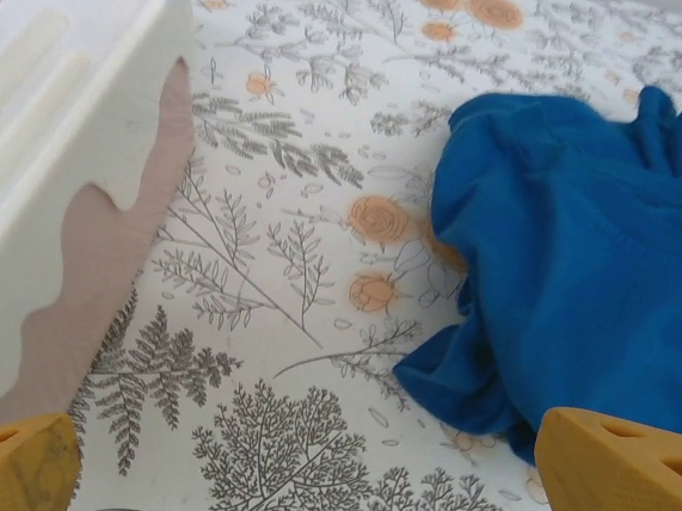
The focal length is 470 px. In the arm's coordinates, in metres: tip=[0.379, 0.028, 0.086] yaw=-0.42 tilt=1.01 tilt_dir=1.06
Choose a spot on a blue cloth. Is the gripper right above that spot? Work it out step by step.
Blue cloth: at (558, 201)
Spot straight below the gripper: (276, 485)
Offset right in the image ≈ 0.096 m
Offset up in the image ≈ 0.087 m
Image right, in the arm's axes = (cos(yaw), sin(yaw)) = (cos(-0.42), sin(-0.42)) = (0.913, -0.408)
Image up, in the arm's axes = (-sin(yaw), cos(yaw)) = (0.408, 0.913)
Move = offset right × image right + offset up × image up = 0.096 × (0.913, -0.408) + 0.087 × (0.408, 0.913) = (0.123, 0.040) m
Goal = tip + move = (0.379, 0.028) + (0.123, 0.040) = (0.502, 0.068) m
Length of the move = √(0.123² + 0.040²) = 0.129 m
Lined up (within 0.02 m)? 0.129 ≥ 0.02, so no
